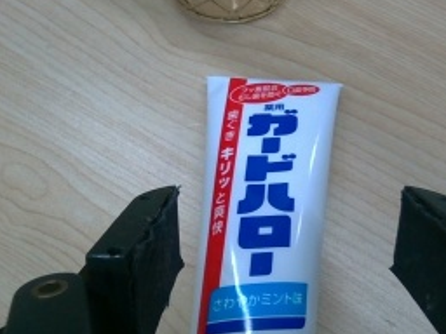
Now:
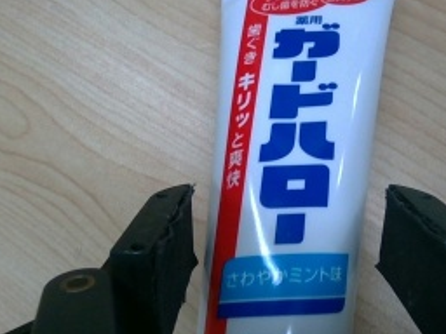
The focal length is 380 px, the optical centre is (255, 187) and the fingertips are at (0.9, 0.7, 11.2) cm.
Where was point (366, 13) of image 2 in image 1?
[318, 101]
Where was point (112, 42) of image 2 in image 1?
[119, 122]
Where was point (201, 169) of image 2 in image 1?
[191, 222]
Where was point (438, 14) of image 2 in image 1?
[375, 100]
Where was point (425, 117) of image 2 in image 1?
[369, 178]
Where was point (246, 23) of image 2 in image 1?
[226, 109]
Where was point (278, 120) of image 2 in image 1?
[251, 182]
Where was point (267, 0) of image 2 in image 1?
[242, 92]
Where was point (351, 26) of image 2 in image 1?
[306, 111]
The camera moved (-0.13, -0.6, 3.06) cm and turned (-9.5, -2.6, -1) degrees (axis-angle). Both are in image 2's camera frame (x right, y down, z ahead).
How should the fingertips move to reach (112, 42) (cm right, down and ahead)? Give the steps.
Match in image 1: (119, 122)
Lens distortion: small
Corrected for the turn = (119, 122) rotated by (9.5, 2.6, 1) degrees = (134, 54)
Disparity in x = 134 - 112 = 22 px
Pixels from centre = 134 - 255 = -121 px
Depth = (focal length * move right - pixels from centre * move ahead) / disparity = (380 * (-0.13) - (-121) * 3.06) / 22 = (-49.4 - (-370.26)) / 22 = 320.86 / 22 = 14.6 cm
Right of the camera = (x - centre x) * depth / focal length = (112 - 255) * 14.6 / 380 = -5.5 cm
Down from the camera = (y - centre y) * depth / focal length = (42 - 187) * 14.6 / 380 = -5.6 cm
Offset = (right, down, depth) - fingertips = (-5.5, -5.6, 14.6) - (0.9, 0.7, 11.2) = (-6.4, -6.3, 3.4) cm
Would closing now pinch that exact spot? no
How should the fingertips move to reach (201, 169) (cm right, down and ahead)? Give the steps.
Match in image 1: (191, 222)
Lens distortion: small
Corrected for the turn = (191, 222) rotated by (9.5, 2.6, 1) degrees = (209, 158)
Disparity in y = 158 - 169 = -11 px
Pixels from centre = 158 - 187 = -29 px
Depth = (focal length * move down - pixels from centre * move ahead) / disparity = (380 * (-0.6) - (-29) * 3.06) / (-11) = (-228 - (-88.74)) / (-11) = -139.26 / (-11) = 12.7 cm
Right of the camera = (x - centre x) * depth / focal length = (201 - 255) * 12.7 / 380 = -1.8 cm
Down from the camera = (y - centre y) * depth / focal length = (169 - 187) * 12.7 / 380 = -0.6 cm
Offset = (right, down, depth) - fingertips = (-1.8, -0.6, 12.7) - (0.9, 0.7, 11.2) = (-2.7, -1.3, 1.5) cm
Would closing now pinch that exact spot? no
